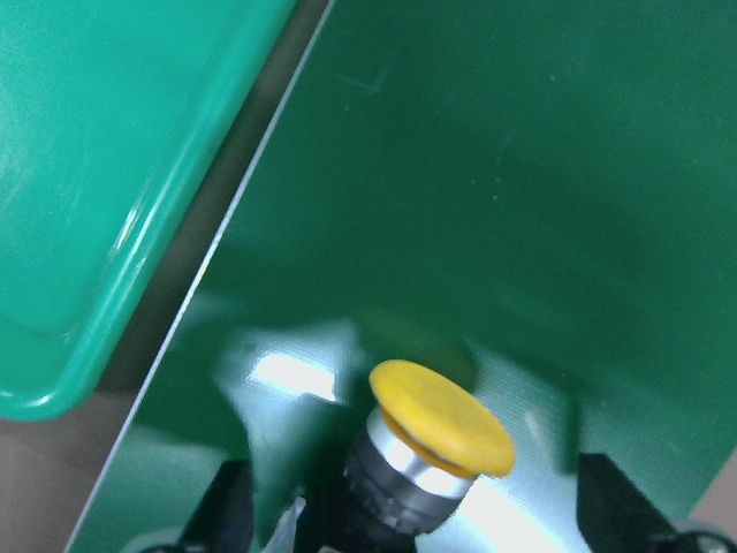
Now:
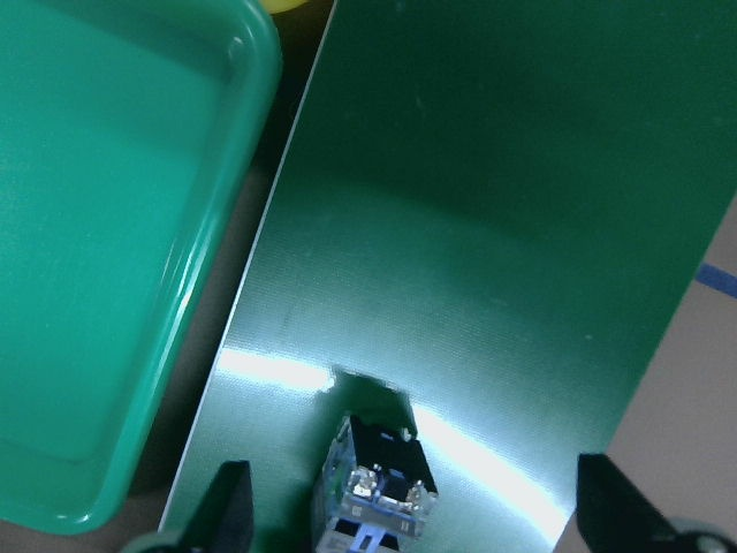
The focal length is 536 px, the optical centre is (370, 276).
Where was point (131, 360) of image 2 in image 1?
[136, 203]
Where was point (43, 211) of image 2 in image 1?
out of view
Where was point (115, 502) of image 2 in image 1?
[85, 385]
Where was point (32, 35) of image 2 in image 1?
out of view
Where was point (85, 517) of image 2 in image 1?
[42, 400]
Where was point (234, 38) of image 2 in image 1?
out of view
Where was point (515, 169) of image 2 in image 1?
out of view
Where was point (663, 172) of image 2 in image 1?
out of view
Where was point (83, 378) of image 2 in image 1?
[70, 220]
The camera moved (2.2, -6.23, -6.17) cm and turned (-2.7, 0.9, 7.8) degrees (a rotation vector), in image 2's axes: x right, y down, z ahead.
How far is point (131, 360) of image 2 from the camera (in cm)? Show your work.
In image 1: (136, 203)
Lens distortion: small
Without the rotation = (136, 203) rotated by (2.7, -0.9, -7.8) degrees = (115, 210)
Parallax in y = 210 - 360 = -150 px
Pixels from centre = 210 - 276 = -66 px
Depth = (focal length * move down - pixels from centre * move ahead) / parallax = (536 * (-6.23) - (-66) * (-6.17)) / (-150) = (-3339.28 - 407.22) / (-150) = -3746.5 / (-150) = 25.0 cm
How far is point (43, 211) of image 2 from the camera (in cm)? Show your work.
In image 1: out of view, so can't triangulate
Depth by eye: about 22.9 cm
